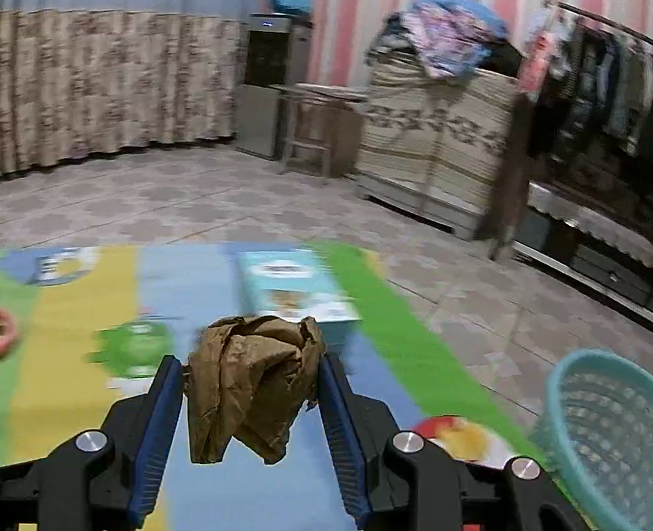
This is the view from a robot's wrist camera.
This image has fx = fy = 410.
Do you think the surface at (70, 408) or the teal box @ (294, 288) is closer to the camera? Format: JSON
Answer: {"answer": "surface at (70, 408)"}
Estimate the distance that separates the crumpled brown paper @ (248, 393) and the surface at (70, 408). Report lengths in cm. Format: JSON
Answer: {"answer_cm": 19.0}
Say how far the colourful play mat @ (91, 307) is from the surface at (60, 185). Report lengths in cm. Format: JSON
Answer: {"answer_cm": 194.5}
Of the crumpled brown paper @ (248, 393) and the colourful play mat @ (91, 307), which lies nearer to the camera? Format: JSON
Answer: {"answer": "crumpled brown paper"}
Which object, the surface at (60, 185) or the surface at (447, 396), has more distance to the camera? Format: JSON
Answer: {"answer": "surface at (60, 185)"}
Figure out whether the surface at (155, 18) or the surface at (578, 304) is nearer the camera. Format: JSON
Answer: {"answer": "surface at (578, 304)"}
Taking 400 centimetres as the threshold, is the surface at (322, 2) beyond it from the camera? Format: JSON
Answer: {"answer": false}
